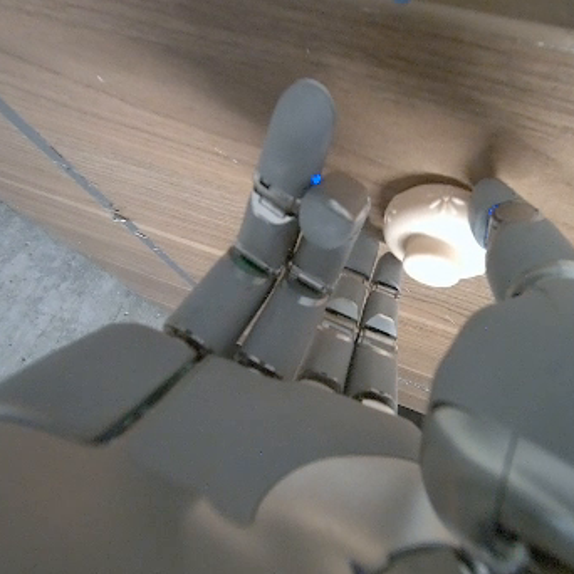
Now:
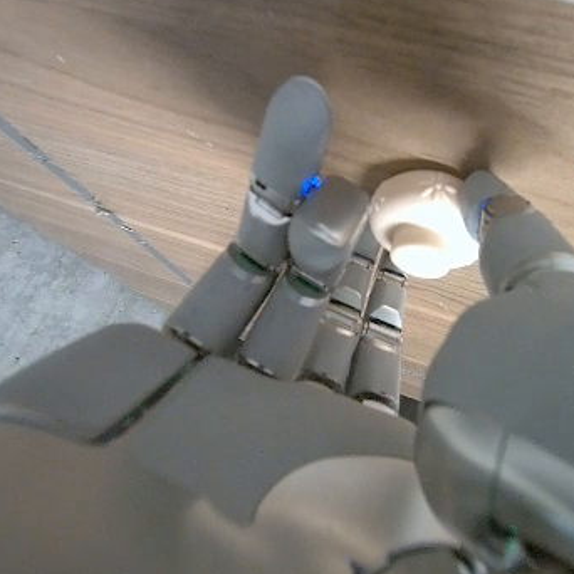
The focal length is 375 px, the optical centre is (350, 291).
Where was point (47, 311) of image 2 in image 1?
[55, 313]
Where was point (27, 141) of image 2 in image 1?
[54, 151]
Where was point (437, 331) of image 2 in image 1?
[440, 342]
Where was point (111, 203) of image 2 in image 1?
[128, 211]
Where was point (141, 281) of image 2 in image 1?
[149, 286]
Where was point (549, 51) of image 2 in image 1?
[562, 94]
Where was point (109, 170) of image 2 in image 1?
[133, 180]
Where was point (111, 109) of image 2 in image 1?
[143, 126]
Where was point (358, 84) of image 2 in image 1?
[383, 114]
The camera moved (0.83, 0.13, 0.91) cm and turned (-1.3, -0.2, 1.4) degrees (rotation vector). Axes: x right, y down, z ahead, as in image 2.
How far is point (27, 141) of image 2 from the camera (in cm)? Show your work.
In image 1: (54, 151)
Lens distortion: small, but non-square pixels can throw off triangulation
Estimated depth ≈ 24.7 cm
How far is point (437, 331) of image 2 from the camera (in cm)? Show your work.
In image 1: (440, 342)
Lens distortion: small
Without the rotation = (440, 342) rotated by (1.3, 0.2, -1.4) degrees = (442, 331)
Shift in x = 442 - 437 = 5 px, too small to triangulate
Estimated depth ≈ 30.0 cm
